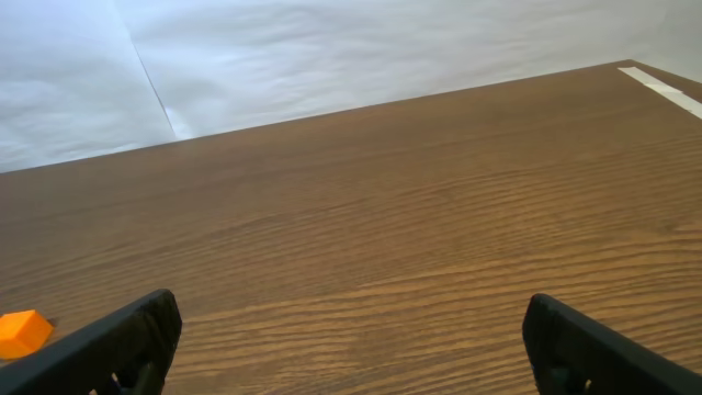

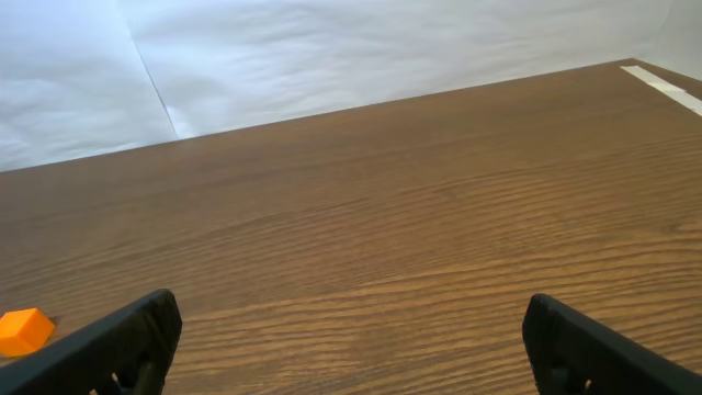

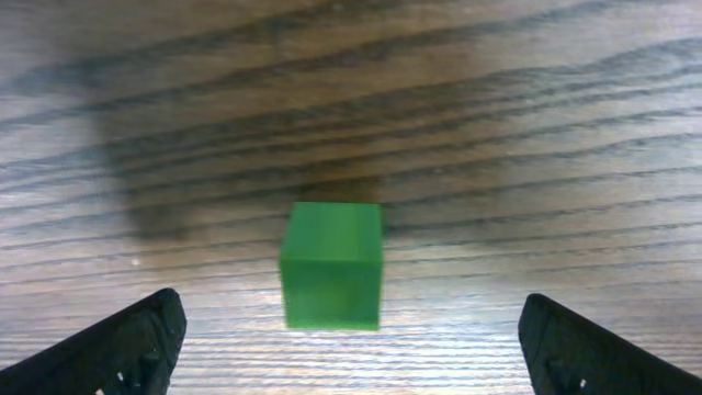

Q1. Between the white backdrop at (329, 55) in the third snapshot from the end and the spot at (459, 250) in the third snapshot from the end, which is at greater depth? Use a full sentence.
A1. Between the white backdrop at (329, 55) in the third snapshot from the end and the spot at (459, 250) in the third snapshot from the end, the object deeper in the scene is the white backdrop at (329, 55) in the third snapshot from the end.

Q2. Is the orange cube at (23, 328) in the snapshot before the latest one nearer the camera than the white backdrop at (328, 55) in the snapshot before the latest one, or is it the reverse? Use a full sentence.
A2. Comparing the orange cube at (23, 328) in the snapshot before the latest one with the white backdrop at (328, 55) in the snapshot before the latest one, the nearer to the camera is the orange cube.

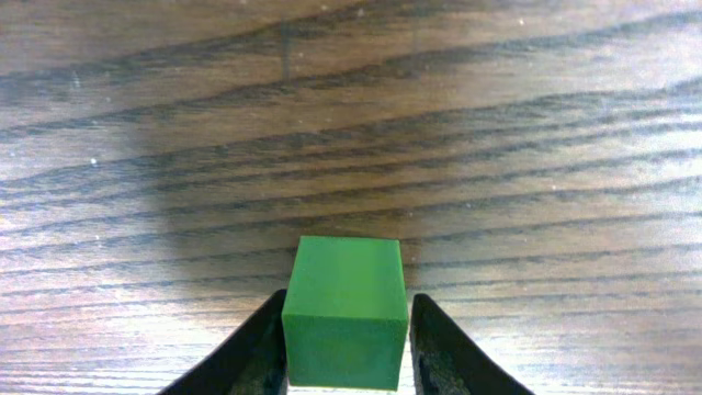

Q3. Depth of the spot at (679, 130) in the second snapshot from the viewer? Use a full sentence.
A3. The camera is separated from the spot at (679, 130) in the second snapshot by 16.7 inches.

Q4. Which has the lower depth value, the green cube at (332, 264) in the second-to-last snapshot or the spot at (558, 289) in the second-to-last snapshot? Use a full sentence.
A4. Measured from the camera, the closer of the green cube at (332, 264) in the second-to-last snapshot and the spot at (558, 289) in the second-to-last snapshot is the green cube at (332, 264) in the second-to-last snapshot.

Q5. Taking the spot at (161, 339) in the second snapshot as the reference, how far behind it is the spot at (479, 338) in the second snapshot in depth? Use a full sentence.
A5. The difference in camera distance, the spot at (479, 338) in the second snapshot minus the spot at (161, 339) in the second snapshot, is 6.4 inches.

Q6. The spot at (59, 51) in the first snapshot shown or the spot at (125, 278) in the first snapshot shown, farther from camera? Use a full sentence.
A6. Of the spot at (59, 51) in the first snapshot shown and the spot at (125, 278) in the first snapshot shown, the one sitting further away is the spot at (59, 51) in the first snapshot shown.

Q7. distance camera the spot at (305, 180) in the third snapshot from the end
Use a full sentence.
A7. The distance between the lens and the spot at (305, 180) in the third snapshot from the end is 17.8 inches.

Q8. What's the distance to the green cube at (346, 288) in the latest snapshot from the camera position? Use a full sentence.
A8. Measured from the camera, the green cube at (346, 288) in the latest snapshot is 3.1 inches away.

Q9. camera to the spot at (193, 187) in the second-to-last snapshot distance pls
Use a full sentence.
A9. The camera is separated from the spot at (193, 187) in the second-to-last snapshot by 4.2 inches.

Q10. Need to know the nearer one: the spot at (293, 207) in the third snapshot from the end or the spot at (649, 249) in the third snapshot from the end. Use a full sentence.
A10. Looking at the spot at (293, 207) in the third snapshot from the end and the spot at (649, 249) in the third snapshot from the end, what sits nearer the lens is the spot at (649, 249) in the third snapshot from the end.

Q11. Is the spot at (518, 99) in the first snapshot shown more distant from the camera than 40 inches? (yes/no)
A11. no

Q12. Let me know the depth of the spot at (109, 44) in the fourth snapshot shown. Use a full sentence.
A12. The camera's distance to the spot at (109, 44) in the fourth snapshot shown comes out to 2.9 inches.

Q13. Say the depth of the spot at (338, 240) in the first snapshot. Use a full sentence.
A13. The spot at (338, 240) in the first snapshot sits 14.0 inches from the camera.

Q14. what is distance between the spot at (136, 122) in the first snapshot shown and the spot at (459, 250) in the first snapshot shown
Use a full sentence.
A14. As the crow flies, the spot at (136, 122) in the first snapshot shown to the spot at (459, 250) in the first snapshot shown is 21.6 inches.

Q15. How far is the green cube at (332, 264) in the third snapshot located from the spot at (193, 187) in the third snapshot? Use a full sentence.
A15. The green cube at (332, 264) in the third snapshot and the spot at (193, 187) in the third snapshot sit about 2.0 inches from each other.

